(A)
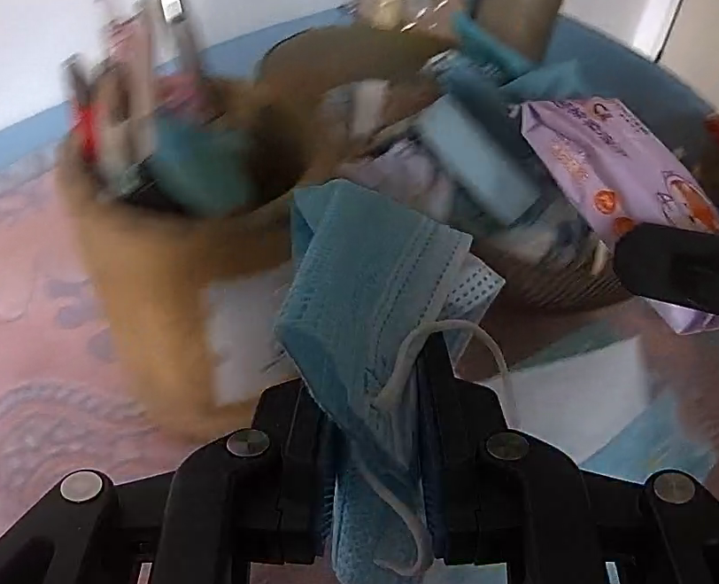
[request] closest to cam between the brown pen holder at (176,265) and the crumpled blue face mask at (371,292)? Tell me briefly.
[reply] The crumpled blue face mask is nearer.
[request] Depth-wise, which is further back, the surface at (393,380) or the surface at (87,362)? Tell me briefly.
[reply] The farther one is the surface at (87,362).
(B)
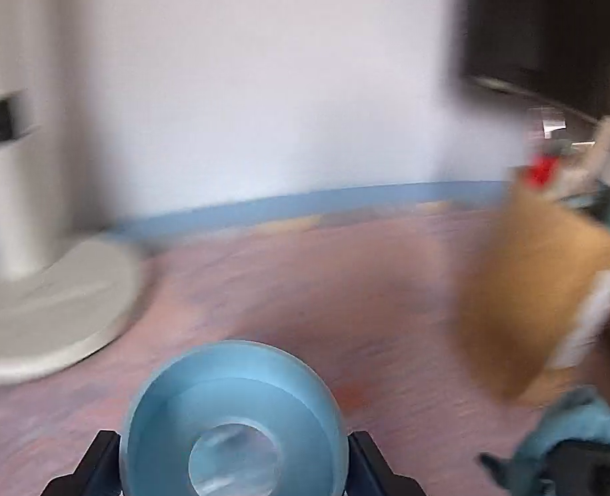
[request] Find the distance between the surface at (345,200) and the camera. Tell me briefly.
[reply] The surface at (345,200) sits about 445mm away.
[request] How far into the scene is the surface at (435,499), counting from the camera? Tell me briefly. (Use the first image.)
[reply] Close to 79mm.
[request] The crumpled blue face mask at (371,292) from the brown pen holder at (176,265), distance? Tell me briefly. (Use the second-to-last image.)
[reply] Around 59mm, point to point.
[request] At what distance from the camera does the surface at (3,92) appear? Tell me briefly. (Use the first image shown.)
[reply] That's 326mm.
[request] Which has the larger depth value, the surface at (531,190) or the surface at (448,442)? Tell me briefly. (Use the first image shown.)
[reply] The surface at (531,190) lies farther out.
